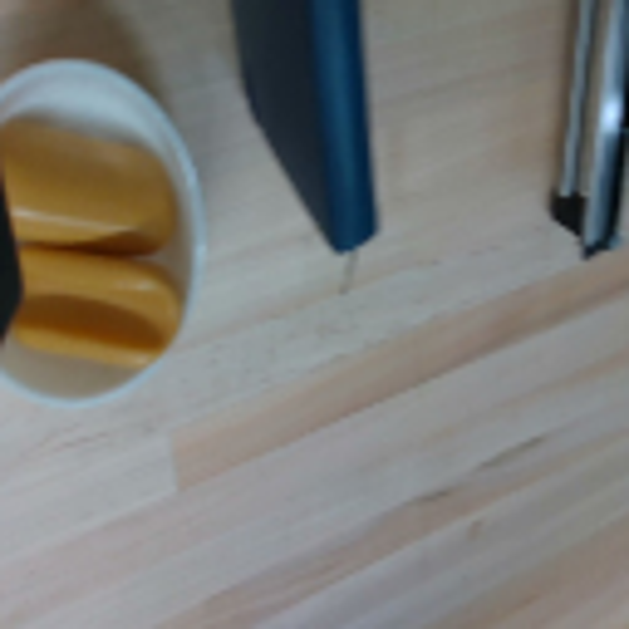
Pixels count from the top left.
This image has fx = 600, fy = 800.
Depth of the spot at (17, 552) from the viewer?
=> 0.366 m
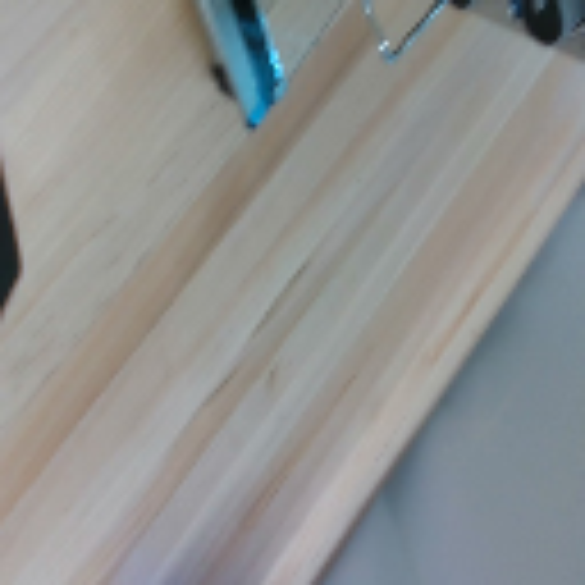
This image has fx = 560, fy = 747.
Depth of the spot at (130, 463) from the viewer?
=> 0.422 m
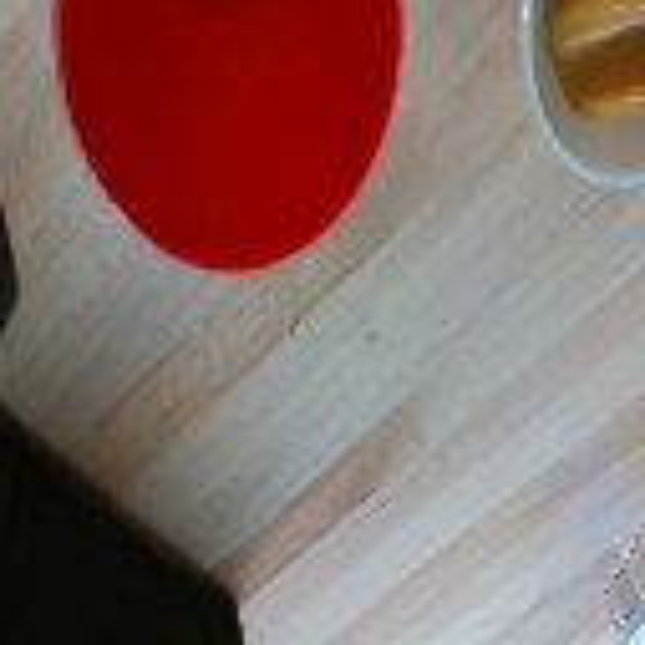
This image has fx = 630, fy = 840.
Depth of the spot at (99, 266) from the viewer?
=> 0.250 m
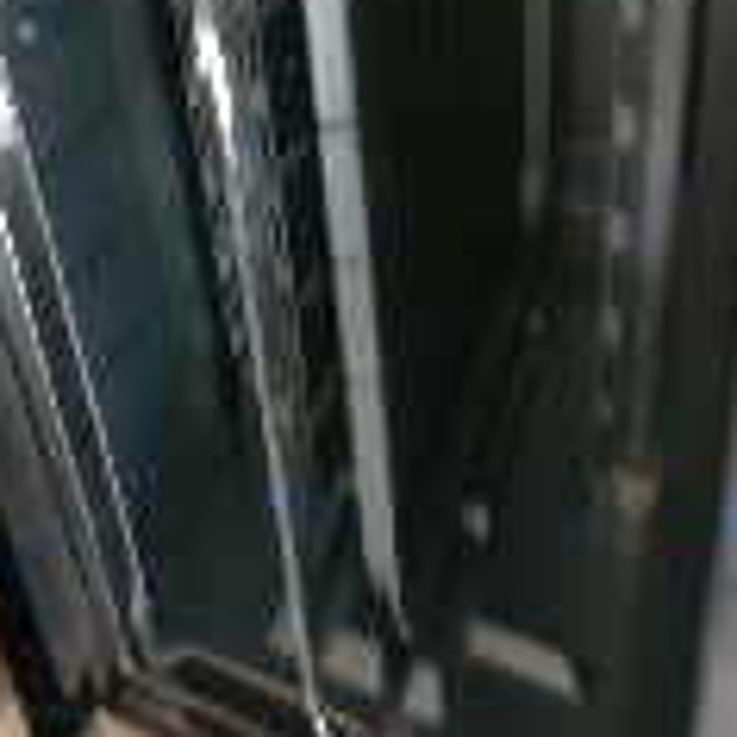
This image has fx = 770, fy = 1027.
Depth of the spot at (527, 615) from the viewer?
=> 0.237 m
